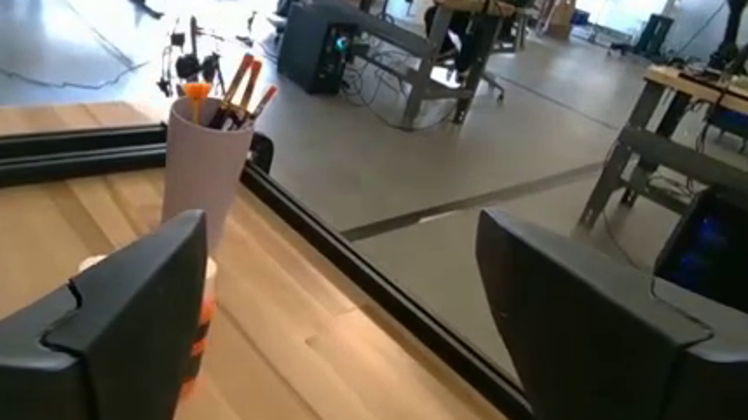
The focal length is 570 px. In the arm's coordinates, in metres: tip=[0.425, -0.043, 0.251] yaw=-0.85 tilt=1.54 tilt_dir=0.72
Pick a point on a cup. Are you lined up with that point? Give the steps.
Cup: at (206, 152)
Going straight down, the gripper lands: below the picture
Offset right in the picture ≈ -0.066 m
Offset up in the picture ≈ 0.347 m
Picture right, in the arm's axes = (cos(yaw), sin(yaw)) = (cos(-0.85), sin(-0.85)) = (0.660, -0.751)
Picture up, in the arm's axes = (-sin(yaw), cos(yaw)) = (0.751, 0.660)
Move = offset right * picture right + offset up * picture up = -0.066 * (0.660, -0.751) + 0.347 * (0.751, 0.660) = (0.217, 0.279) m
Goal = tip + move = (0.425, -0.043) + (0.217, 0.279) = (0.642, 0.236) m
Length of the move = sqrt(0.217^2 + 0.279^2) = 0.353 m
Lined up (within 0.02 m)? 0.353 >= 0.02, so no
